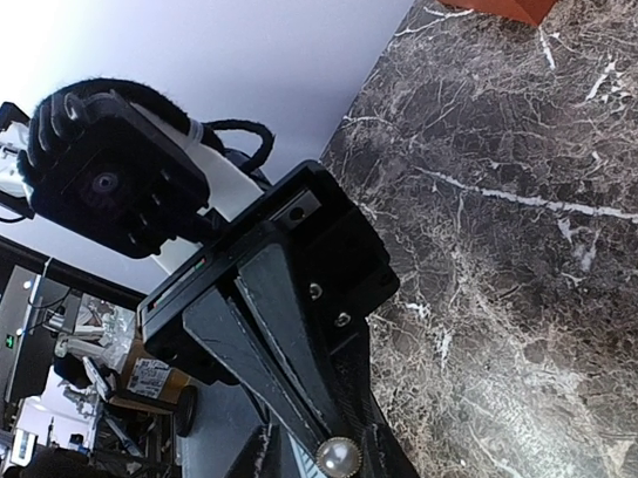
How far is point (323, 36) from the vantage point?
61.1 centimetres

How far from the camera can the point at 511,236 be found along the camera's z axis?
0.887 feet

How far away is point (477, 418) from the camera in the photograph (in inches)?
9.23

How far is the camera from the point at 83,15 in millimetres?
493

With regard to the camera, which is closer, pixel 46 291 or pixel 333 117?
pixel 333 117

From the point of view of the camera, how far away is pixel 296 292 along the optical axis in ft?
0.403

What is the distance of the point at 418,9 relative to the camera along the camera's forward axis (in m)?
0.542

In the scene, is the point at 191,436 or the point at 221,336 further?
the point at 191,436

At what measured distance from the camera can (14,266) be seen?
726 millimetres

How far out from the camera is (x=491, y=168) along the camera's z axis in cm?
31.1

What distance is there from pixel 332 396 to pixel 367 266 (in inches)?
2.73

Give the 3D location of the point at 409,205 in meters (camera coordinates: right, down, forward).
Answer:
(0.091, -0.033, 0.394)

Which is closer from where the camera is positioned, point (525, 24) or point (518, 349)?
point (518, 349)

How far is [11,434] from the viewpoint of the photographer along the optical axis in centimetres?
228.3

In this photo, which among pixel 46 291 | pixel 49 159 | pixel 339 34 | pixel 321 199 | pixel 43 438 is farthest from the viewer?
pixel 43 438

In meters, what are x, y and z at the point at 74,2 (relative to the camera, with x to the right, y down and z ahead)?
(-0.387, -0.373, 0.479)

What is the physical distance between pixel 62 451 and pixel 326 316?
10.016 feet

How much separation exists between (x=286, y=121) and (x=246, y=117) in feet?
0.222

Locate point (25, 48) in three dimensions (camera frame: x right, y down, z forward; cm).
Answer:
(-47.9, -31.0, 48.3)

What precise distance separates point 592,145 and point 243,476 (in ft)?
0.927

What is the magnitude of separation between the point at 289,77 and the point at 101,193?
23.19 inches

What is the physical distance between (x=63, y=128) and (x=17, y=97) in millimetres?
654

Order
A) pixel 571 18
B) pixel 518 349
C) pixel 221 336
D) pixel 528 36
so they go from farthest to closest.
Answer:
1. pixel 528 36
2. pixel 571 18
3. pixel 518 349
4. pixel 221 336
